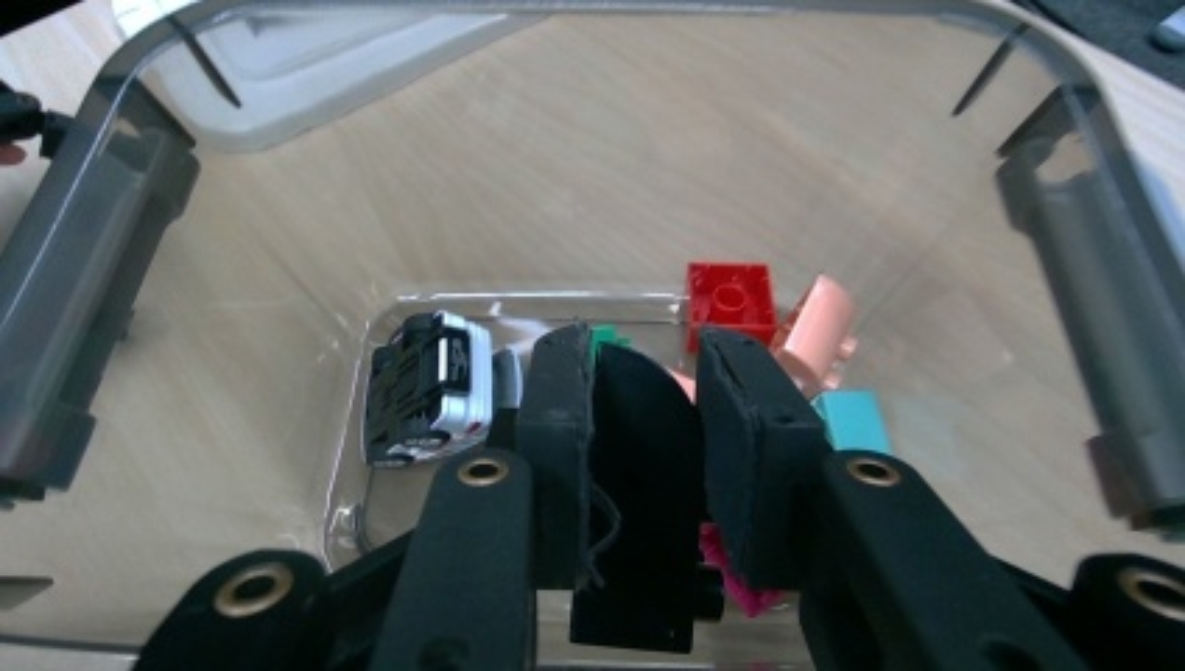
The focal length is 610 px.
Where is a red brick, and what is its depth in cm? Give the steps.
Position in the image: (728, 300)
Edge pixels: (686, 308), (775, 308)
Apparent size = 775 − 686 = 89 px
Physical size ≈ 3.4 cm
Depth = focal length × physical size / apparent size = 610 × 3.4 / 89 = 23.3 cm
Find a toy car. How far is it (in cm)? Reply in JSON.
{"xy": [426, 384], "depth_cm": 19.1}
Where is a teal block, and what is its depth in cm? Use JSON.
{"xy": [853, 420], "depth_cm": 20.4}
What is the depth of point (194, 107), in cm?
16.2
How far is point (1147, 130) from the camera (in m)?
0.31
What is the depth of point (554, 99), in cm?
31.9
